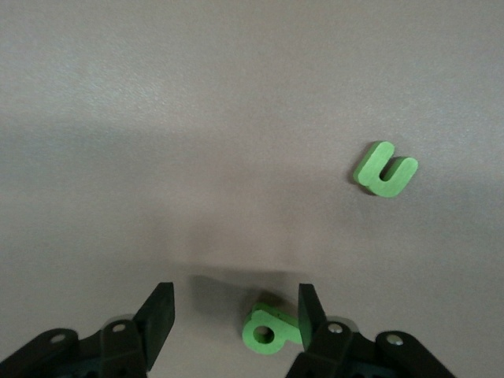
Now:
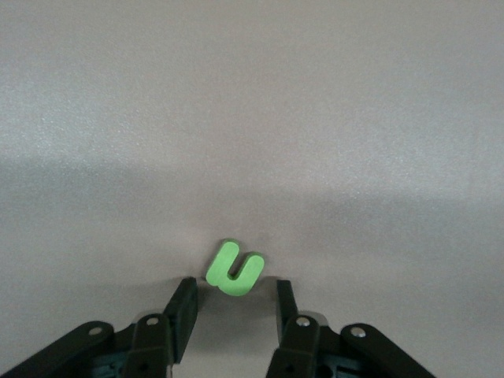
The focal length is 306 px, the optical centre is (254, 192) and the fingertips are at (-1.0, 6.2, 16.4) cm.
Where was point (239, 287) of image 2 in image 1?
[389, 188]
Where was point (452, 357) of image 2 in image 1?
out of view
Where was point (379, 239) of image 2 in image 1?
out of view
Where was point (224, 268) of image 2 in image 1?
[378, 167]
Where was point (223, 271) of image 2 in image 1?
[375, 171]
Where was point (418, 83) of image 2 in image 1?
out of view
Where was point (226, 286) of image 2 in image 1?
[376, 186]
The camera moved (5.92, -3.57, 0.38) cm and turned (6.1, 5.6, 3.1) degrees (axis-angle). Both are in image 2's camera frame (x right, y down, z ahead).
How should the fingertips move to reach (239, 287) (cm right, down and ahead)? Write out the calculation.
Same point in image 1: (389, 188)
Lens distortion: small
With the camera's turn undone = (389, 188) rotated by (-6.1, -5.6, -3.1) degrees = (355, 214)
Shift in x = 355 - 239 = 116 px
Pixels from centre = 355 - 254 = 101 px
Depth = (focal length · move right - pixels from centre · move ahead) / shift = (306 · 5.92 - 101 · 0.38) / 116 = (1811.52 - 38.38) / 116 = 1773.14 / 116 = 15.3 cm
Right of the camera = (x - centre x) · depth / focal length = (239 - 254) · 15.3 / 306 = -0.8 cm
Down from the camera = (y - centre y) · depth / focal length = (287 - 192) · 15.3 / 306 = 4.8 cm
From the fingertips = (right, down, depth) - fingertips = (-0.8, 4.8, 15.3) - (-1.0, 6.2, 16.4) = (0.2, -1.4, -1.1) cm
Between the fingers? maybe
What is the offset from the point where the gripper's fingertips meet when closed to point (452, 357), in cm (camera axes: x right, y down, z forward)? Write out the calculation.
Same point in image 1: out of view, so can't triangulate
Depth by eye ≈ 16.8 cm
Right of the camera ≈ 11.0 cm
Down from the camera ≈ 9.2 cm
From the fingertips = (right, down, depth) - fingertips = (11.0, 9.2, 16.8) - (-1.0, 6.2, 16.4) = (12.0, 3.0, 0.4) cm
Between the fingers? no
